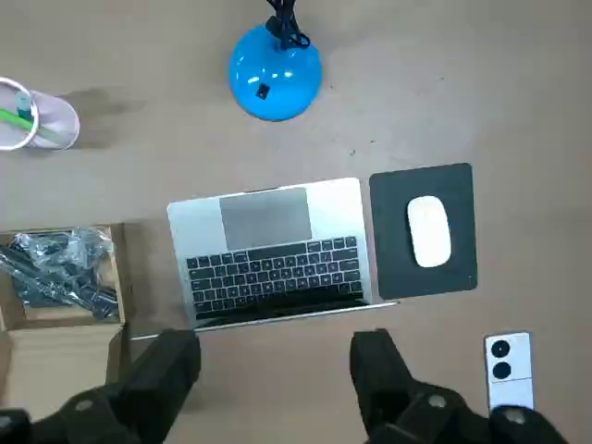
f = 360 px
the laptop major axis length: 0.306 meters.
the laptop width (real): 0.207 meters.
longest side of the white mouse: 0.111 meters.
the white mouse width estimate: 0.059 meters.
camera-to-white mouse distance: 0.550 meters.
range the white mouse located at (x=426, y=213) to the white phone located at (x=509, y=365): 0.310 meters.
